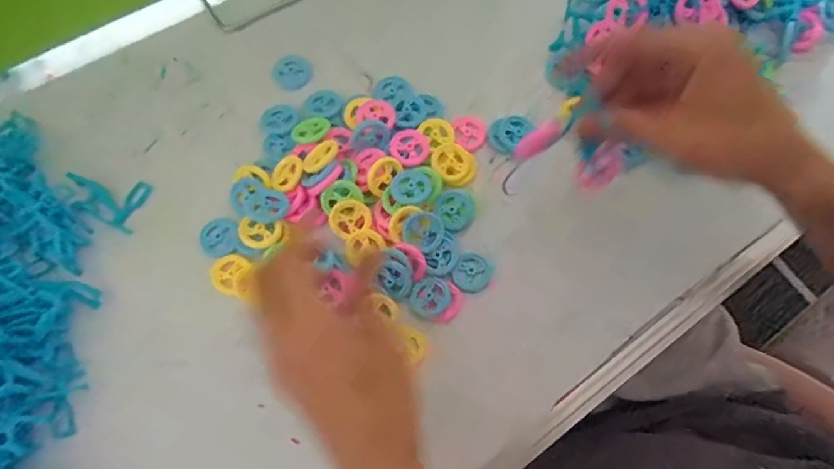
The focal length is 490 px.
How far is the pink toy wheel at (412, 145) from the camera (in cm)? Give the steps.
Edges: (388, 148), (431, 148)
Real span ≈ 3.2 cm
Span in pixels = 431 - 388 = 43 px
Depth = focal length · real span / span in pixels = 490 · 3.2 / 43 = 36.5 cm
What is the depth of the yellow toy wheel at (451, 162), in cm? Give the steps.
Edges: (430, 165), (477, 165)
Real span ≈ 3.6 cm
Span in pixels = 477 - 430 = 47 px
Depth = focal length · real span / span in pixels = 490 · 3.6 / 47 = 37.5 cm
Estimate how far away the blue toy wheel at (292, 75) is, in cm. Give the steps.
Edges: (272, 72), (312, 72)
Real span ≈ 3.3 cm
Span in pixels = 312 - 272 = 40 px
Depth = focal length · real span / span in pixels = 490 · 3.3 / 40 = 40.4 cm
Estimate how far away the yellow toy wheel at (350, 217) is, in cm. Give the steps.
Edges: (328, 219), (372, 219)
Real span ≈ 3.1 cm
Span in pixels = 372 - 328 = 44 px
Depth = focal length · real span / span in pixels = 490 · 3.1 / 44 = 34.5 cm
